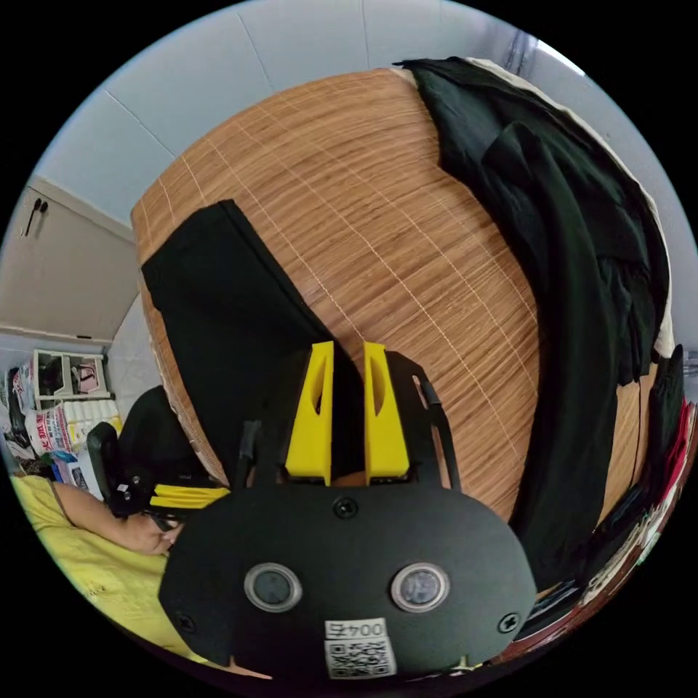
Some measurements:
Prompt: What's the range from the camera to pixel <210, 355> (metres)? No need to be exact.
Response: Approximately 0.20 metres

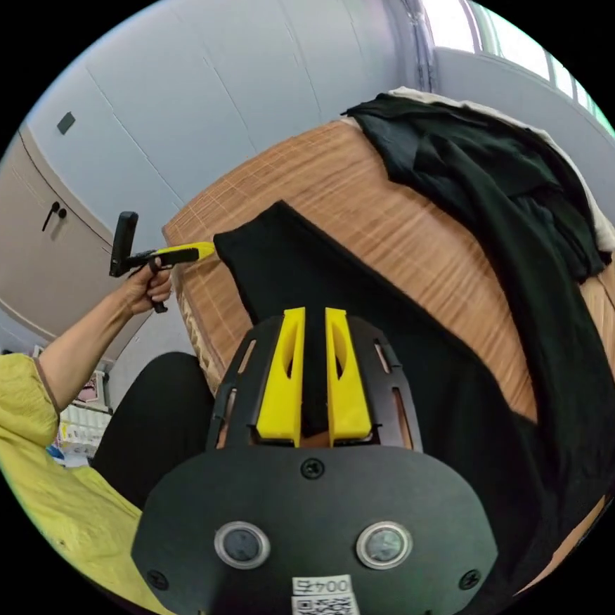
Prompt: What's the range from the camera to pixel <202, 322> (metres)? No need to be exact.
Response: Approximately 0.31 metres

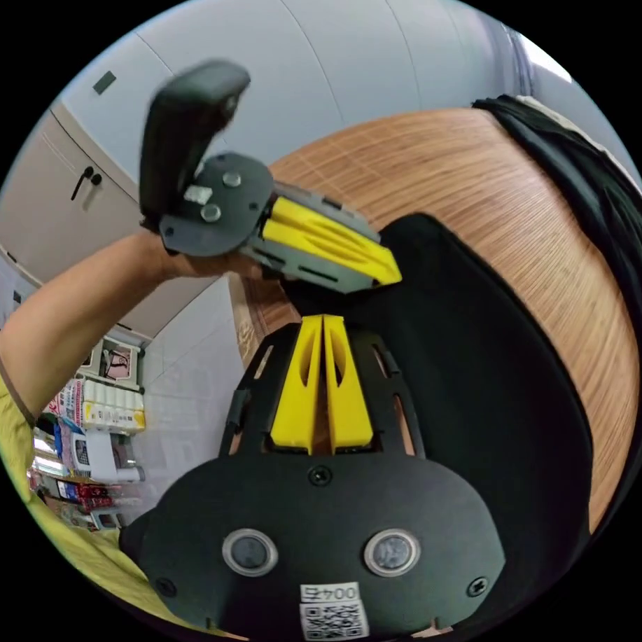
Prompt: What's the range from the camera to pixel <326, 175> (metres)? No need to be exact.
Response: Approximately 0.26 metres

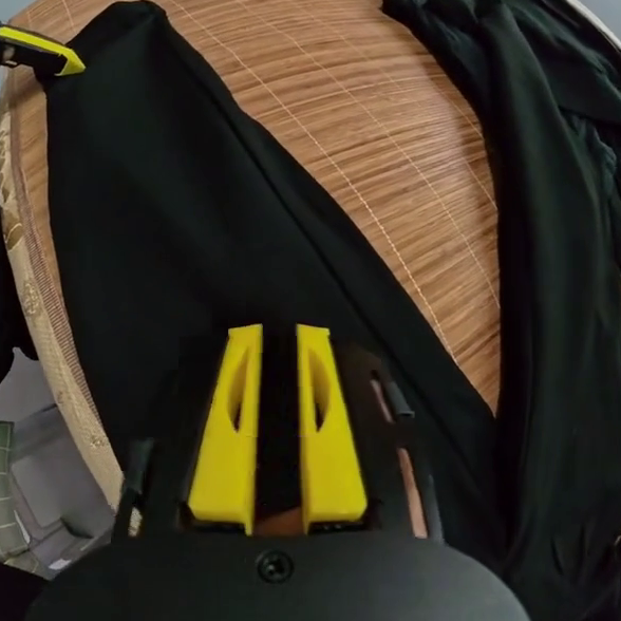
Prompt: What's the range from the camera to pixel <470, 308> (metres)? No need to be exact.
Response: Approximately 0.23 metres

